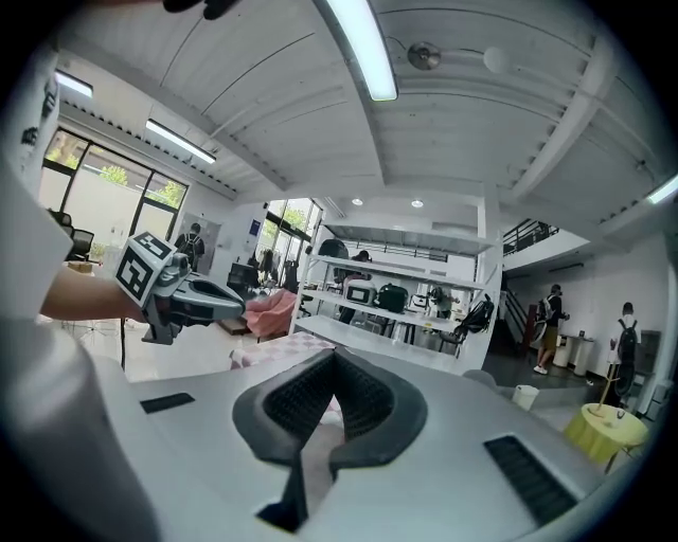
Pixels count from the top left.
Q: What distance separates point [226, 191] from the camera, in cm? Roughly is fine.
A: about 341 centimeters
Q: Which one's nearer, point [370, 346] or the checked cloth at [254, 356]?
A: the checked cloth at [254, 356]
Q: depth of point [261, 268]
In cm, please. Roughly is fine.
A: about 488 centimeters
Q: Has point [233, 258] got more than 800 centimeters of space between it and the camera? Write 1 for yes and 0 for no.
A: 0
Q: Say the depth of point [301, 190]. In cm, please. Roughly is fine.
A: about 281 centimeters
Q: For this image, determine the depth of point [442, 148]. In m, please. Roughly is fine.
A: about 1.38 meters
